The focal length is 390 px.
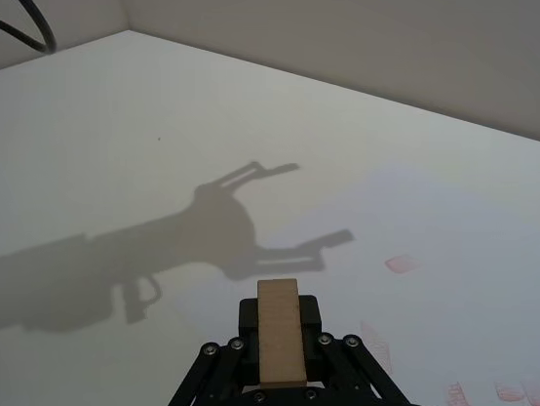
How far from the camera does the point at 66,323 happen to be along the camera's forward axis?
0.21 m

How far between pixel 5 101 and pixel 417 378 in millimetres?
519

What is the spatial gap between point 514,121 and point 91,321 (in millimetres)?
367

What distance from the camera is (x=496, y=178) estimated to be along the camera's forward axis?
29.6 cm

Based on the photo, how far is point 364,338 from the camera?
0.651ft

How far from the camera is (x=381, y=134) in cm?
35.2

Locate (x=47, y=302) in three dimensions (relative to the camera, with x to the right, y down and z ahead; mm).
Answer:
(-133, 59, 225)

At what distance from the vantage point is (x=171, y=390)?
18.1 centimetres

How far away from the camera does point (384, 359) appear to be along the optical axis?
7.44 inches

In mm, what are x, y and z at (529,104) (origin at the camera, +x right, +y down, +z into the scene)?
(219, -83, 324)

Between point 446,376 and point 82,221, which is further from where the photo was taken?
point 82,221

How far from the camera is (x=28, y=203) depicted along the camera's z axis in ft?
0.98

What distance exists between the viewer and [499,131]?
342 mm

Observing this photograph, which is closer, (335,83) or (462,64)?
(462,64)

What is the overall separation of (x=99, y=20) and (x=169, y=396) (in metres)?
0.61

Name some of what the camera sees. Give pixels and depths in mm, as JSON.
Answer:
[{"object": "stamp", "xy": [281, 340], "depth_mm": 143}]

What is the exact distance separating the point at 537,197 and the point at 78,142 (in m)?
0.40

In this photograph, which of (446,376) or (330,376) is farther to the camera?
(446,376)
